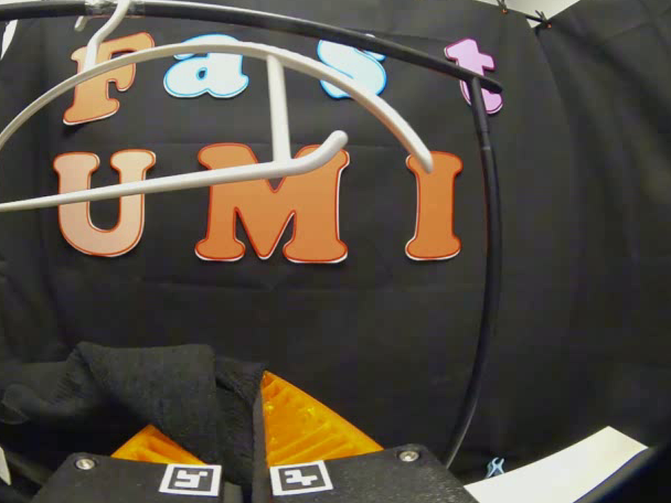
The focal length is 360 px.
How far into the scene is the black upright post at pixel 490,273, counting from the camera?
(1) 38.5 centimetres
(2) 72.1 centimetres
(1)
What is the distance between the camera and the black rail at pixel 234,12?
(1) 91.7 centimetres
(2) 45.3 centimetres
(3) 22.4 centimetres
(4) 185.4 centimetres
(3)
Give the depth of point 515,202 relative to the camera.
(1) 848.9 centimetres
(2) 196.5 centimetres
(3) 94.5 centimetres
(4) 408.4 centimetres
(3)
Taking 60 centimetres as the threshold, is point 360,421 beyond it from the camera?
(1) Yes
(2) No
(1)
Where along the depth axis is point 464,164, counting from the camera?
(1) 93.0 centimetres
(2) 132.8 centimetres
(1)
depth from camera for point 182,269
(1) 169.9 centimetres
(2) 84.1 centimetres
(3) 343.2 centimetres
(4) 41.7 centimetres
(2)
Let me check the distance from the black upright post at pixel 490,273 to the black rail at pixel 234,12.
(1) 39.8 centimetres
(2) 21.7 centimetres
(1)
